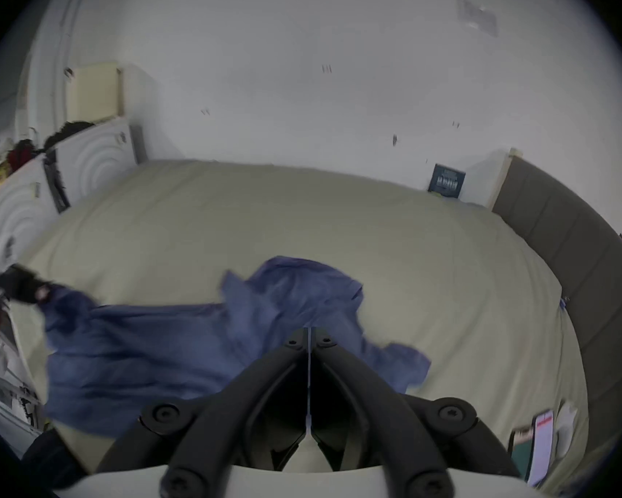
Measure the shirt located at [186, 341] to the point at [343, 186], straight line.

They're about 67.3 centimeters apart.

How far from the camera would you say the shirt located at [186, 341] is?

24.9 centimeters.

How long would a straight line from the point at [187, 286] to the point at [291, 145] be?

Around 81.8 centimeters.

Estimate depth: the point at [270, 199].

Depth: 60.1 centimeters.

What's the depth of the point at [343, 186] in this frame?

The camera is 72.8 centimeters from the point at [343, 186].

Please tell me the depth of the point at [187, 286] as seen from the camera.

The point at [187, 286] sits about 32.8 centimeters away.

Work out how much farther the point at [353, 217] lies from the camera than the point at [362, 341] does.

The point at [353, 217] is farther by 28.5 centimeters.

